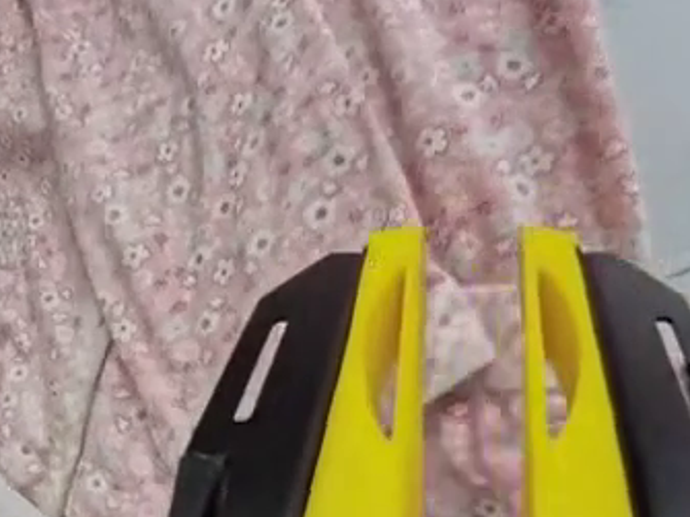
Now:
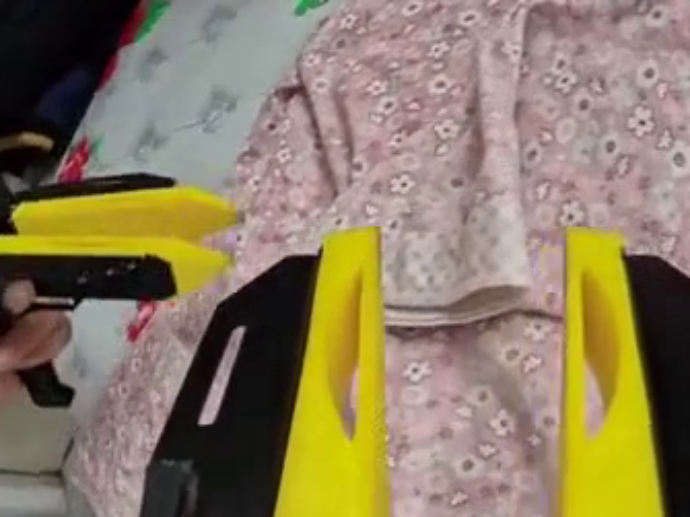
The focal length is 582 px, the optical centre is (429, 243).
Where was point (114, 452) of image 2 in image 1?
out of view
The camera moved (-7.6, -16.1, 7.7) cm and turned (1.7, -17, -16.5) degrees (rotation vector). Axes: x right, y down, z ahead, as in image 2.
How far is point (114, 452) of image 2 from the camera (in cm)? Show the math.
Match in image 1: out of view, so can't triangulate
Depth ~ 39.2 cm
